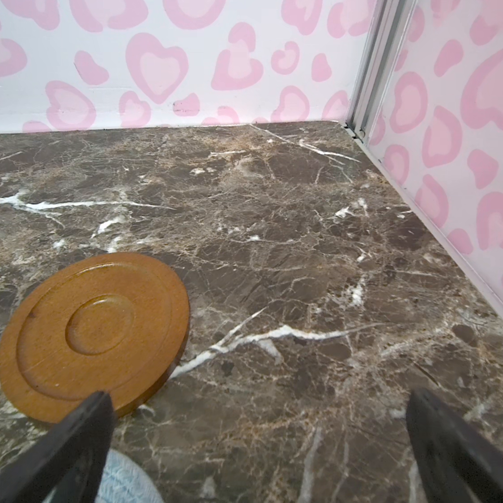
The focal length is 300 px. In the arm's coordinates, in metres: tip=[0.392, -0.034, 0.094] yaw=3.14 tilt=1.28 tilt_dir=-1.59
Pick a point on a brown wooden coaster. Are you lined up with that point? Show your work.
Brown wooden coaster: at (95, 332)
Going straight down, the gripper lands at: (247, 471)
Error right in the image ≈ -0.097 m
Error up in the image ≈ 0.066 m
Image right, in the arm's axes = (cos(yaw), sin(yaw)) = (cos(3.14), sin(3.14)) = (-1.000, 0.002)
Image up, in the arm's axes = (-sin(yaw), cos(yaw)) = (-0.002, -1.000)
Move = error right * image right + error up * image up = -0.097 * (-1.000, 0.002) + 0.066 * (-0.002, -1.000) = (0.097, -0.066) m
Target = tip + move = (0.392, -0.034) + (0.097, -0.066) = (0.489, -0.100) m
Length of the move = sqrt(0.097^2 + (-0.066)^2) = 0.117 m
Lined up (within 0.02 m)? 0.117 >= 0.02, so no
